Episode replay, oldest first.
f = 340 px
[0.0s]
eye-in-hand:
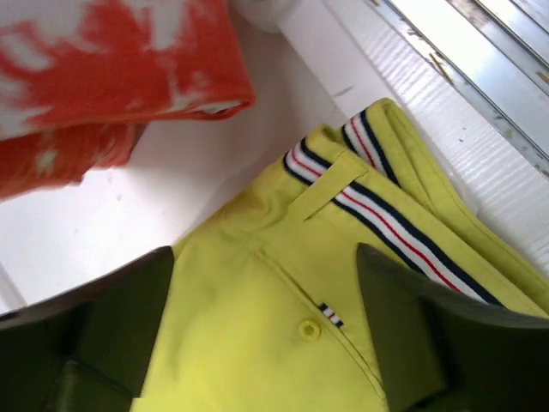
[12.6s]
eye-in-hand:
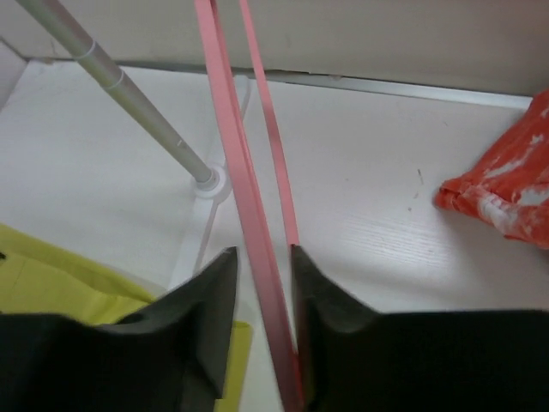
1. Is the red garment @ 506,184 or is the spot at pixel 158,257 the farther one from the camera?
the spot at pixel 158,257
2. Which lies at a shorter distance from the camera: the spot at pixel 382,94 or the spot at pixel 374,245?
the spot at pixel 374,245
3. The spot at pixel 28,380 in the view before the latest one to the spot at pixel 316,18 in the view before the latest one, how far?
208 millimeters
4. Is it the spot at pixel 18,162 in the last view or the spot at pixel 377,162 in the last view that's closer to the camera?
the spot at pixel 377,162 in the last view
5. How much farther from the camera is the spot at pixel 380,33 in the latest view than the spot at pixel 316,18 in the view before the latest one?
256 millimeters
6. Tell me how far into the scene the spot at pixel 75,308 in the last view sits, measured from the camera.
474 millimeters
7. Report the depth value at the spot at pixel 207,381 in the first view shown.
290 millimeters
